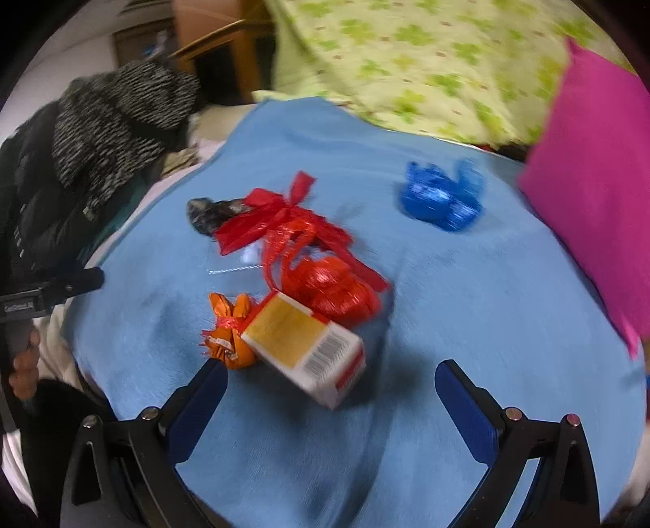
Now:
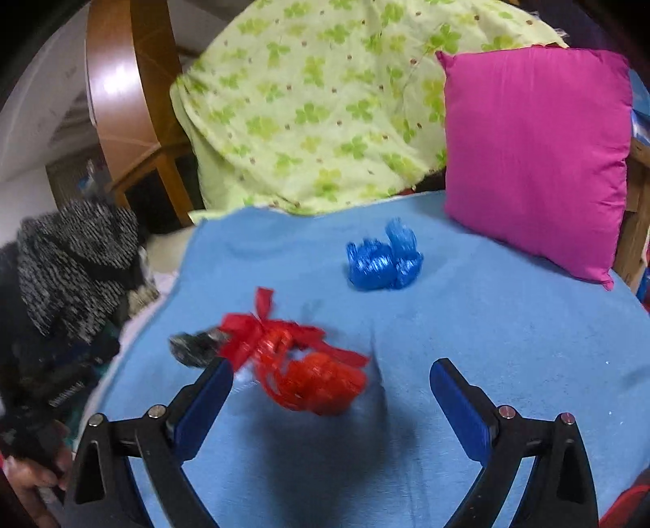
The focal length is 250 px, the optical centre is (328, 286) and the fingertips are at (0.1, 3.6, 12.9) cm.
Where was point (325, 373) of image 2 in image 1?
[338, 283]
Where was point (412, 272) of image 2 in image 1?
[465, 220]
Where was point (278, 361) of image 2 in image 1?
[291, 252]
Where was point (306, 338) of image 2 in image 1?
[330, 239]
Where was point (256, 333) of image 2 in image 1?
[279, 215]
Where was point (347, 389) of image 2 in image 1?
[356, 307]
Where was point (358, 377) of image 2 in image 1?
[371, 300]
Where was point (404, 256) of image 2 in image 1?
[463, 199]
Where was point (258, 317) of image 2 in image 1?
[289, 201]
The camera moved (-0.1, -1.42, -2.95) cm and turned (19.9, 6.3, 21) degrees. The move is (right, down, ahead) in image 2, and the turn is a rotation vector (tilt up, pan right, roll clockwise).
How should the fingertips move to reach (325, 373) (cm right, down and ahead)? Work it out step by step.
In image 1: (338, 283)
Lens distortion: small
Without the rotation = (338, 283) rotated by (-19.9, -6.3, -21) degrees = (325, 373)
Shift in x = 325 - 325 = 0 px, too small to triangulate
Depth ≈ 21.2 cm
Right of the camera ≈ -0.3 cm
Down from the camera ≈ 7.7 cm
From the fingertips = (right, down, depth) - fingertips = (-0.3, 7.7, 21.2) - (0.1, 3.6, 12.9) = (-0.4, 4.1, 8.3) cm
Between the fingers? no
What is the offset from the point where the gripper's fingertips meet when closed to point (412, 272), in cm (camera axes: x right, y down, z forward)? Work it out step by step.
In image 1: (465, 220)
Lens distortion: too large to triangulate
Depth ≈ 32.7 cm
Right of the camera ≈ 11.4 cm
Down from the camera ≈ -1.8 cm
From the fingertips = (right, down, depth) - fingertips = (11.4, -1.8, 32.7) - (0.1, 3.6, 12.9) = (11.3, -5.4, 19.8) cm
Between the fingers? no
